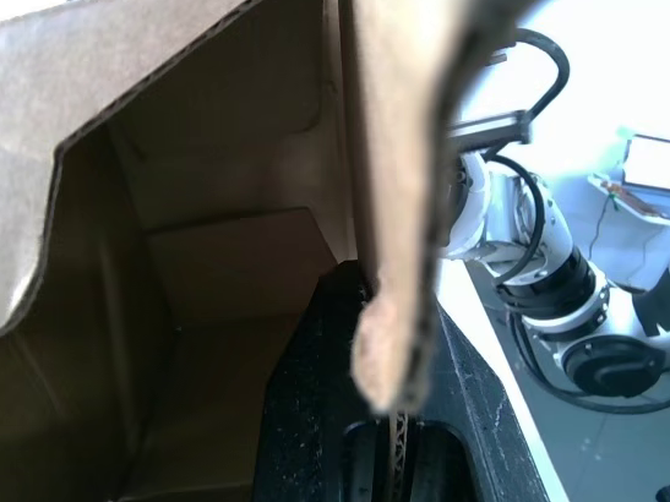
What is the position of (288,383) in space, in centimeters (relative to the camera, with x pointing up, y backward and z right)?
(-1.8, -6.8, -0.6)

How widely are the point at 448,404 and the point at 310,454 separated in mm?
19

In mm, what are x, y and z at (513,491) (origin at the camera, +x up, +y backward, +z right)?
(-28, -58, 21)

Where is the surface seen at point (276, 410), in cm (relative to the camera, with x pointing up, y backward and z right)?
(-2.1, -6.4, -0.8)

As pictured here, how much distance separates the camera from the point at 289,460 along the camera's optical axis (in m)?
0.059

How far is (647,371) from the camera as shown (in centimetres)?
33.8

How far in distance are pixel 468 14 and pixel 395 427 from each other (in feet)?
0.169

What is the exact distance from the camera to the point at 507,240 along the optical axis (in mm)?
283

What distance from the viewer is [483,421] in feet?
0.211

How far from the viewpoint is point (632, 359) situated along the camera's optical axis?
335mm

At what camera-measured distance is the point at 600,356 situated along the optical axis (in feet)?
1.111

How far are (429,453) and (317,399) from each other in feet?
0.051

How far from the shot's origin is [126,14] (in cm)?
5.1

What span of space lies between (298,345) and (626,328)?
0.332 metres

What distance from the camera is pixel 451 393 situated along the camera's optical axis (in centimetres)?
6.6

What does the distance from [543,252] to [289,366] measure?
0.273 meters

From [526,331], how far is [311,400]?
34.0cm

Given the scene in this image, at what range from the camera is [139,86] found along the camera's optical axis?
0.168 ft
